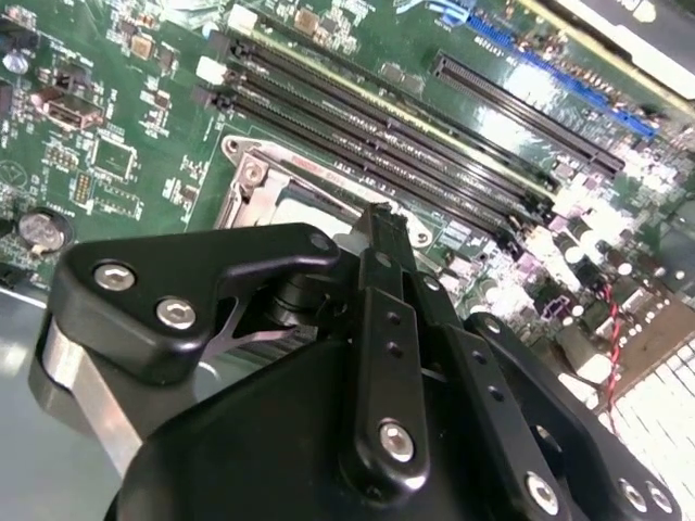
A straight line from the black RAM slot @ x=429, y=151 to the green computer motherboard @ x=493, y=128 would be 27 mm long.
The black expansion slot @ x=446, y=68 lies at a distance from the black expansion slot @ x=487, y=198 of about 60 mm.
